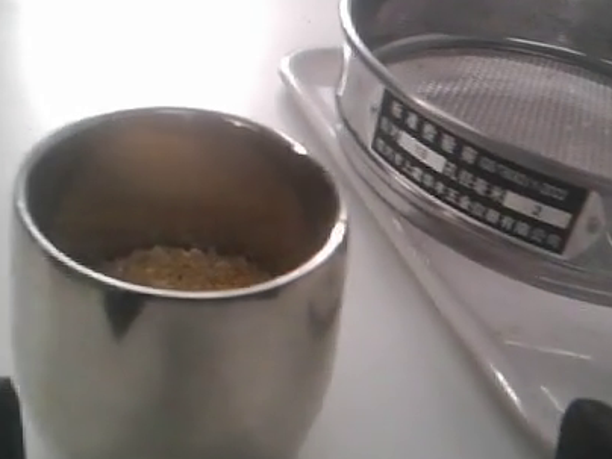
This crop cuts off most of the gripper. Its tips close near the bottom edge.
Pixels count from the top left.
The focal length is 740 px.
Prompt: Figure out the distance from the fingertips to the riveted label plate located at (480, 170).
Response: 14.8 centimeters.

